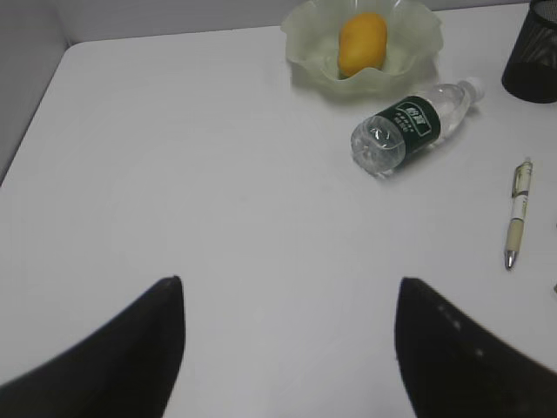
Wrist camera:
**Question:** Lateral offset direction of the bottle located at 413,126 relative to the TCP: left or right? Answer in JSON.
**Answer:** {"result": "right"}

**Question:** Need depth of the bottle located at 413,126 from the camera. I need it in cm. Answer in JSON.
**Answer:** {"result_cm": 43.0}

